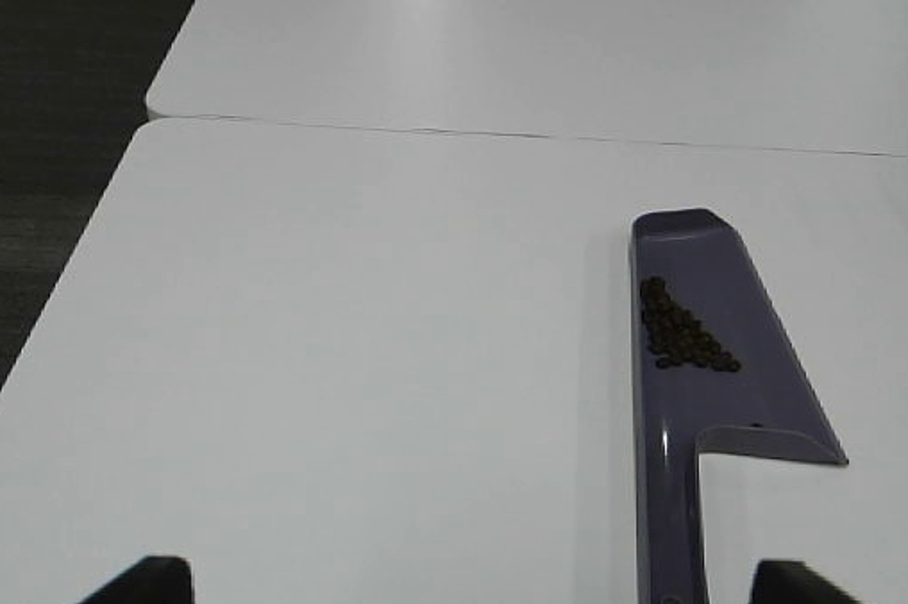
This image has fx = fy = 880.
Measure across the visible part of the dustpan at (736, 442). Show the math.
Physical span ~ 10.9 cm
Opposite edges: (634, 445), (836, 440)
Span in the image = sqrt((836 - 634)**2 + (445 - 440)**2) = 202 px
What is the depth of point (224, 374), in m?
0.486
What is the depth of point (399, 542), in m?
0.424
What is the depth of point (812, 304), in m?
0.547
